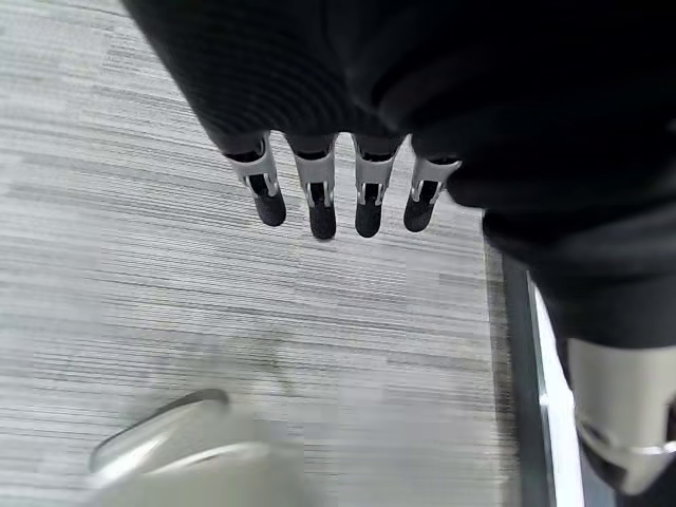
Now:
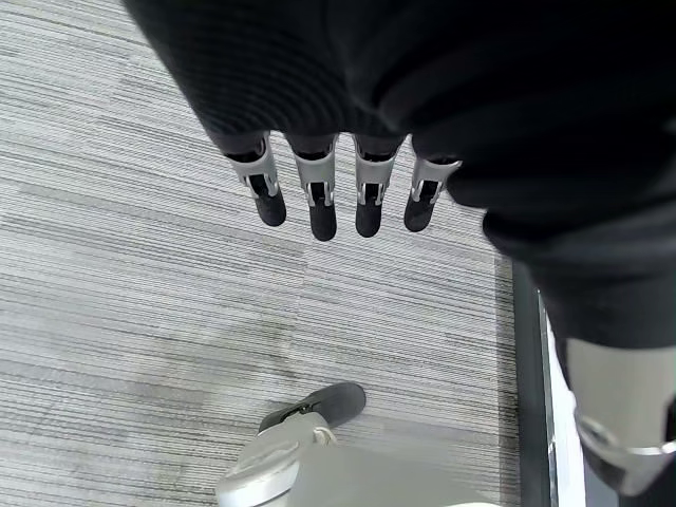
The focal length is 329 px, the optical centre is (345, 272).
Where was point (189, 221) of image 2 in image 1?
[188, 180]
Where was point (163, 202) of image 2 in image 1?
[161, 164]
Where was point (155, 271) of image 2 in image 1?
[160, 228]
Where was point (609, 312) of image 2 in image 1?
on the gripper
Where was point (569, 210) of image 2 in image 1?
on the gripper
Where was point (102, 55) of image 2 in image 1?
[87, 28]
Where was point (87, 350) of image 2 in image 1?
[104, 302]
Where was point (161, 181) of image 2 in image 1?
[156, 144]
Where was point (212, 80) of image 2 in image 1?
on the gripper
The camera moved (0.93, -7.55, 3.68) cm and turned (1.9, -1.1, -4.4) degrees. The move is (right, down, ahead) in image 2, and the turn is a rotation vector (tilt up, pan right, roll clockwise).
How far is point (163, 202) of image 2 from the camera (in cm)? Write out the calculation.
In image 1: (161, 164)
Lens distortion: small
Without the rotation = (161, 164) rotated by (-1.9, 1.1, 4.4) degrees = (179, 164)
Shift in y = 164 - 202 = -38 px
Pixels from centre = 164 - 272 = -108 px
Depth = (focal length * move down - pixels from centre * move ahead) / shift = (329 * (-7.55) - (-108) * 3.68) / (-38) = (-2483.95 - (-397.44)) / (-38) = -2086.51 / (-38) = 54.9 cm
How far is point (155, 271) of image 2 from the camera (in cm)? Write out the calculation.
In image 1: (160, 228)
Lens distortion: small
Without the rotation = (160, 228) rotated by (-1.9, 1.1, 4.4) degrees = (172, 226)
Shift in y = 226 - 271 = -45 px
Pixels from centre = 226 - 272 = -46 px
Depth = (focal length * move down - pixels from centre * move ahead) / shift = (329 * (-7.55) - (-46) * 3.68) / (-45) = (-2483.95 - (-169.28)) / (-45) = -2314.67 / (-45) = 51.4 cm
